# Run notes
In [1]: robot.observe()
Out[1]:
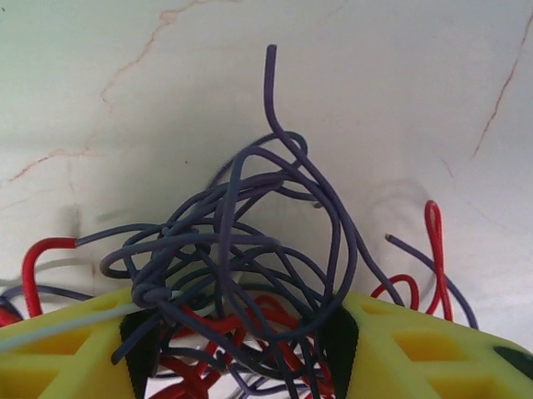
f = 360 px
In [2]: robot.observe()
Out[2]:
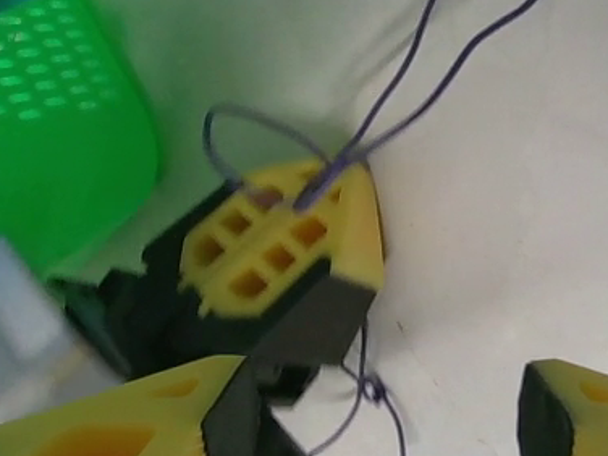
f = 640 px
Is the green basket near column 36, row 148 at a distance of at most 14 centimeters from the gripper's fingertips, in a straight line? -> No.
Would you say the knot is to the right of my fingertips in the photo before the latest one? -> No.
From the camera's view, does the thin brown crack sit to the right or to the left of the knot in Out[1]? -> Right.
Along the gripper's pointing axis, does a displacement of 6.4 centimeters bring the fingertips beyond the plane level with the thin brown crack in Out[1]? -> Yes.
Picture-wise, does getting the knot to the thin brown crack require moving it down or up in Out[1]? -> Up.
